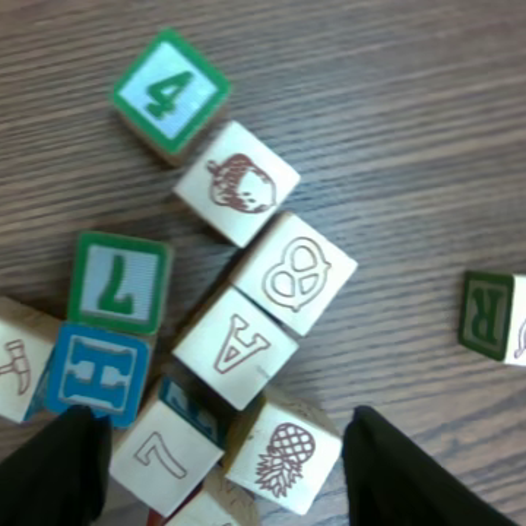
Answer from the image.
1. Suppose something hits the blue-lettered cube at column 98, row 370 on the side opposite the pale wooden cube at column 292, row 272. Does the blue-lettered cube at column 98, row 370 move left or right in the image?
right
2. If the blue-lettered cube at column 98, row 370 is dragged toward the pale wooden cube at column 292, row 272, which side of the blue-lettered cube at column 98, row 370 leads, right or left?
right
